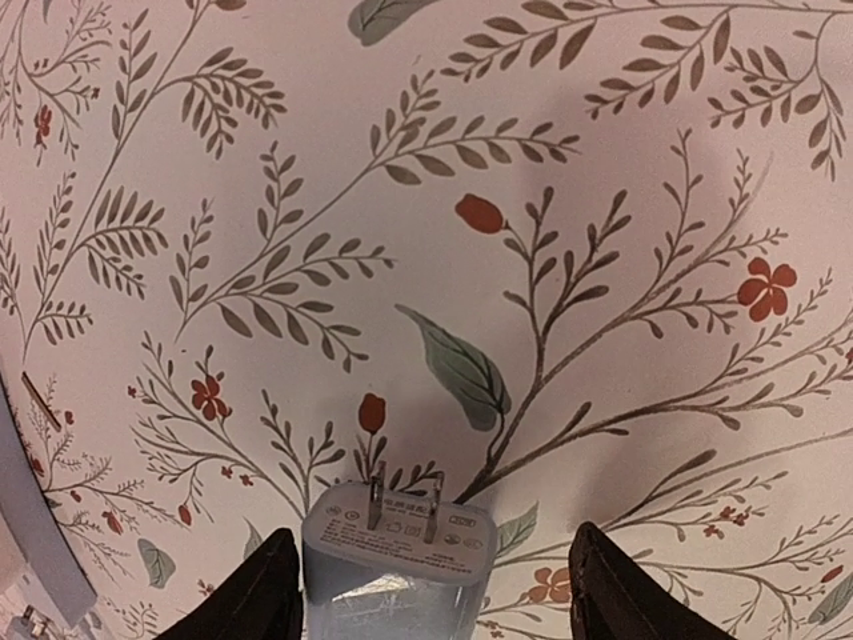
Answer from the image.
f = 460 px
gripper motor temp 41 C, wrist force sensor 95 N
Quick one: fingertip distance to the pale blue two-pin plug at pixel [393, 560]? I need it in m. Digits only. 0.014
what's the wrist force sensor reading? 95 N
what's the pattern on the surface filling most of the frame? leafy branches with red flowers
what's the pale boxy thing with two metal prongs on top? a power adapter plug
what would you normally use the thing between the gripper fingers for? It plugs into a wall outlet to power or charge a device.
